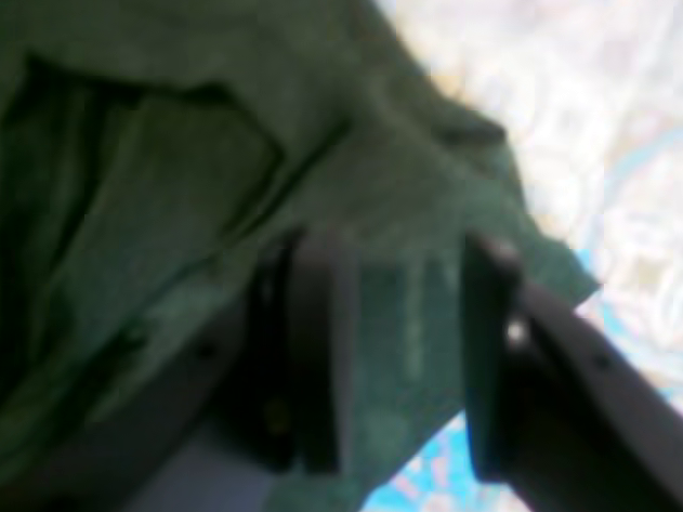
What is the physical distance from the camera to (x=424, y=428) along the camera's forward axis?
208 millimetres

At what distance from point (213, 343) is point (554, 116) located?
14.9 cm

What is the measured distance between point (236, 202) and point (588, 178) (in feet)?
0.38

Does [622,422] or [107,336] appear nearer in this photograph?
[622,422]

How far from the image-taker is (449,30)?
0.19m

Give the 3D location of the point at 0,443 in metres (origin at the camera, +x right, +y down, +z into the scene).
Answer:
(-0.110, 0.061, 0.200)

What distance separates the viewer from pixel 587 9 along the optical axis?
18.8 centimetres

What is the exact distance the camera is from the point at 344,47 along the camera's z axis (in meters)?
0.19

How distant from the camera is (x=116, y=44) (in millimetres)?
193

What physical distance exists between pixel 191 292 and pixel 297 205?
4.4cm

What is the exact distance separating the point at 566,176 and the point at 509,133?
24 mm

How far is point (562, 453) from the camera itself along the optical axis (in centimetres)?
7.6

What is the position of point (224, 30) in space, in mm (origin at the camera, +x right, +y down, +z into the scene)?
(-35, -69, 193)

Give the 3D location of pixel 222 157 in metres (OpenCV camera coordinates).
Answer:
(-0.037, -0.031, 0.193)

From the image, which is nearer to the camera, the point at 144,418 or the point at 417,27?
the point at 144,418

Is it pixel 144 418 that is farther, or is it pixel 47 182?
pixel 47 182

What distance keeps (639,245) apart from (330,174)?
0.11 metres

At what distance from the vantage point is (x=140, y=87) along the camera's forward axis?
193mm

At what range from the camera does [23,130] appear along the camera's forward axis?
19.5 centimetres

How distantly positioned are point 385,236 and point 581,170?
0.07 meters

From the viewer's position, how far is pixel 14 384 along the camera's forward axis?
201 mm
